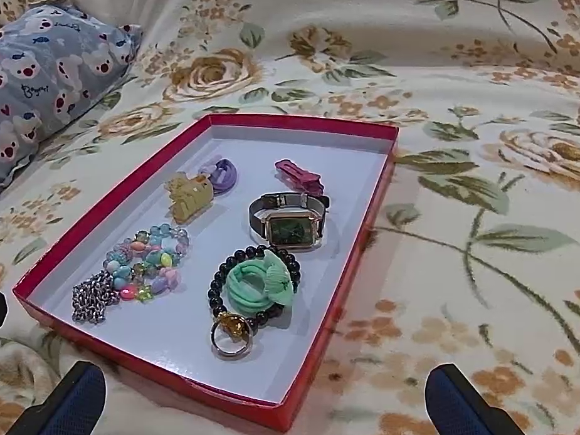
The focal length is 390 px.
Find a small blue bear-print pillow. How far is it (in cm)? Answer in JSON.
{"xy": [3, 99], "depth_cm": 51.6}
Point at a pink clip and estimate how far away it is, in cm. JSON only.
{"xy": [298, 173], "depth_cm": 32.2}
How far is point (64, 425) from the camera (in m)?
0.08
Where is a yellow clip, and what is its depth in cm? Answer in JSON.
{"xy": [188, 195], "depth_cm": 30.3}
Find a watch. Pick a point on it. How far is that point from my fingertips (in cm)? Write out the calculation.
Where the fingertips would meet: at (265, 359), depth ≈ 12.9 cm
Watch: at (291, 224), depth ≈ 25.7 cm
Forward = object depth − fingertip depth = 25.7 − 12.9 = 12.8 cm
Right of the fingertips ≈ 1.9 cm
Down from the fingertips ≈ -5.5 cm
Distance = √(forward² + right² + down²) = √(12.8² + 1.9² + (-5.5)²) = 14.1 cm
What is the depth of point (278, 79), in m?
0.57
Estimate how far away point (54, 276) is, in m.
0.27
